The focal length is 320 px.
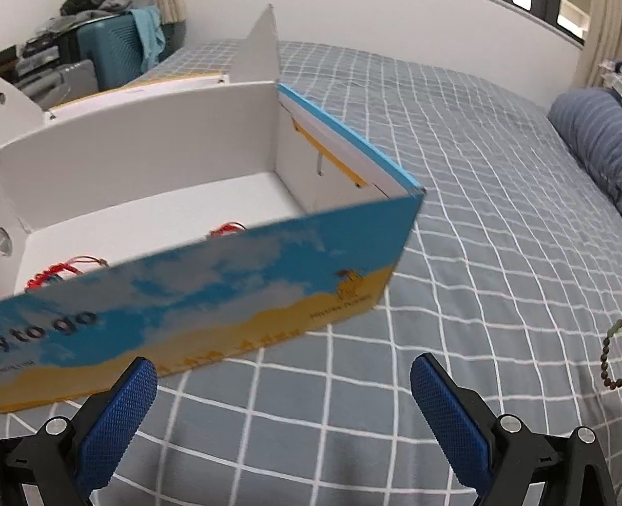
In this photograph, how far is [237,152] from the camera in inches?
13.75

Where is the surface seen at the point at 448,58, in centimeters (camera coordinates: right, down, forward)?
(54.8, -75.7, 97.5)

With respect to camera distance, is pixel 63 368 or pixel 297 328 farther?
pixel 297 328

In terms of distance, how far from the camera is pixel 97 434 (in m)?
0.058

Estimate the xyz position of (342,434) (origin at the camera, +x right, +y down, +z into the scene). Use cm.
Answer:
(2.2, 11.5, 17.7)

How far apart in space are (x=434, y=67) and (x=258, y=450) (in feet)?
4.178

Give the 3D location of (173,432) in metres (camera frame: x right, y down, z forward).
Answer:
(-0.086, 0.115, 0.164)

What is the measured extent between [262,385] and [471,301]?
0.204 meters

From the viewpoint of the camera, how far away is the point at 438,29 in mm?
904

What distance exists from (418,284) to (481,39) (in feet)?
3.951

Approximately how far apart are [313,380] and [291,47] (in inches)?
44.24

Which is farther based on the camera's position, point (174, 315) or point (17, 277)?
point (17, 277)

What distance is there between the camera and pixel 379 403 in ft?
0.640

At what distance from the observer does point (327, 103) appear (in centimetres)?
67.0

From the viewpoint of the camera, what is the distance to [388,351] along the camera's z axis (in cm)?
22.7

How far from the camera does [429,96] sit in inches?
32.68

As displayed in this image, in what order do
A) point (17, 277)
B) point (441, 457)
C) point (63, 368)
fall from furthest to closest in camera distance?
point (17, 277) → point (441, 457) → point (63, 368)

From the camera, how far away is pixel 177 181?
33.7 centimetres

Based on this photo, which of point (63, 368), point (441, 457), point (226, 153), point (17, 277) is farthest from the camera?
point (226, 153)

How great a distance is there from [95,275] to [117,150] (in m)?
0.231

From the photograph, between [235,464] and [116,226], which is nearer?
[235,464]

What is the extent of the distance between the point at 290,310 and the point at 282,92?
0.235m

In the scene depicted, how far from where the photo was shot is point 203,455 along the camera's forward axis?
157 mm
